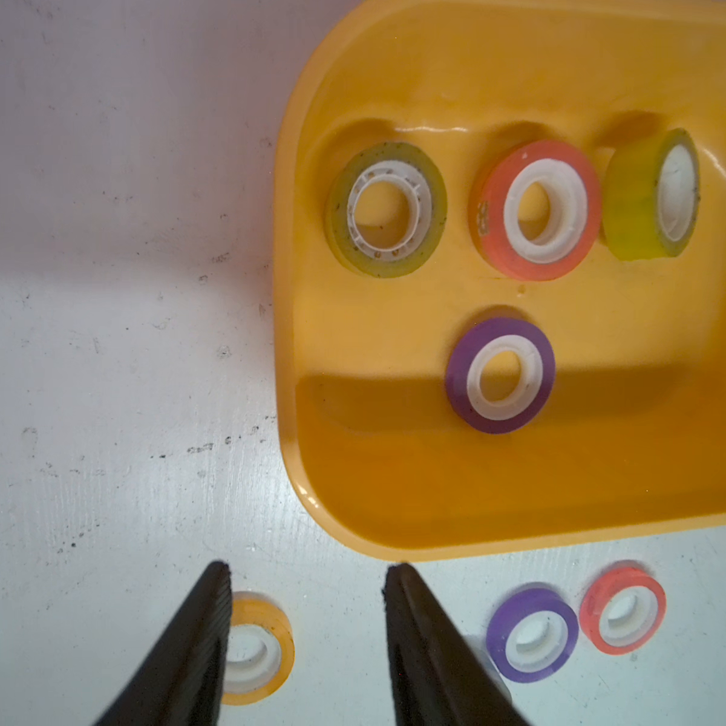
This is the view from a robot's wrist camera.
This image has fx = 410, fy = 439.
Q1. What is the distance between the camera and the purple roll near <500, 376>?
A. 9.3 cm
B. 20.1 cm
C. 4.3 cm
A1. B. 20.1 cm

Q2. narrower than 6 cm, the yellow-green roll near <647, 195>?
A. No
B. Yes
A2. B. Yes

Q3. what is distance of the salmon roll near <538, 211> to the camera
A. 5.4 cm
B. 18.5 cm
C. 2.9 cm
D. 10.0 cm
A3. B. 18.5 cm

